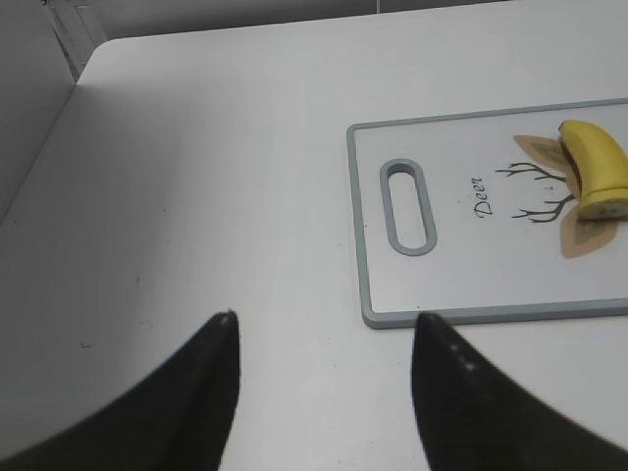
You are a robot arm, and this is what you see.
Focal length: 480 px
What distance is the spot at 611,391 from the camera at?
(A) 691 millimeters
(B) 67 millimeters
(C) 146 millimeters
(D) 318 millimeters
D
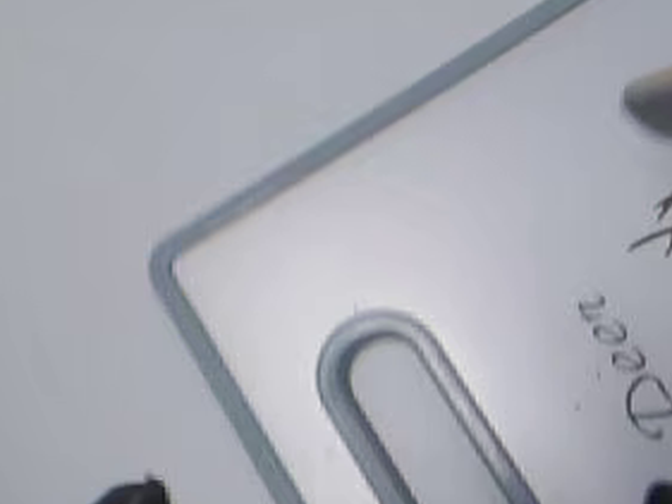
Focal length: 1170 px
What distance is the spot at 194,58 from the camera at?
(A) 391 millimeters
(B) 677 millimeters
(C) 225 millimeters
A
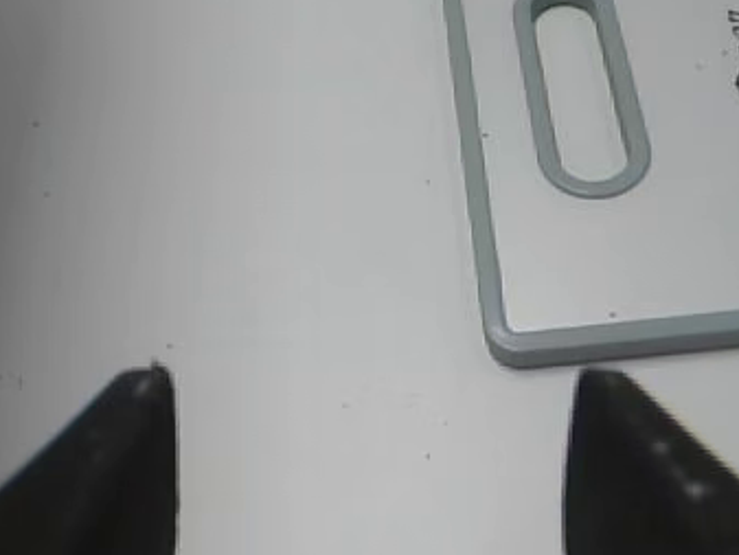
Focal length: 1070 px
What distance is the spot at 305,49 from the camera at?
(A) 440 millimeters
(B) 740 millimeters
A
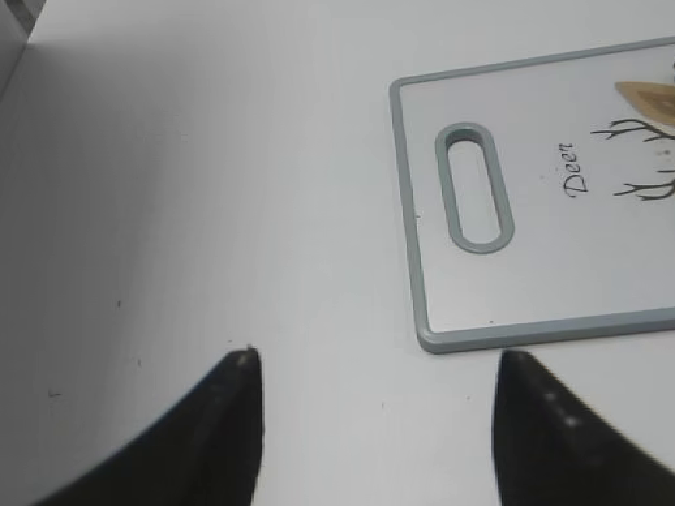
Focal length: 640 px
What distance is the spot at 61,347 from the camera at?
(A) 397 millimeters
(B) 187 millimeters
A
